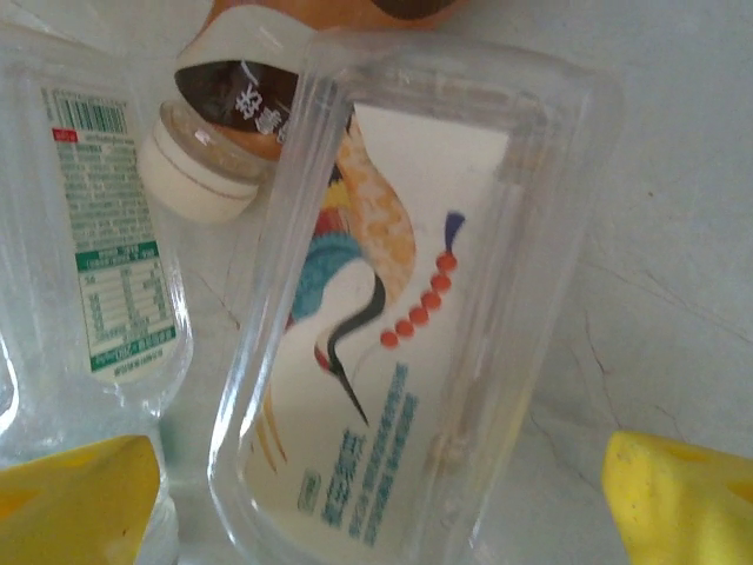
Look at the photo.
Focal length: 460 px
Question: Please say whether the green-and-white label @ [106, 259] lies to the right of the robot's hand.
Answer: no

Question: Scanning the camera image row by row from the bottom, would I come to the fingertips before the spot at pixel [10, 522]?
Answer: no

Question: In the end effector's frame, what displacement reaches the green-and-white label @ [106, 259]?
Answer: left: 70 mm, up: 26 mm, forward: 41 mm

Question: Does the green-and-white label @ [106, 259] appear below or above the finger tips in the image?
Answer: above

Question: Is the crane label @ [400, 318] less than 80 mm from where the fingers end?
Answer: yes

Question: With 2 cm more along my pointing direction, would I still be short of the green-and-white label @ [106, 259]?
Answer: yes

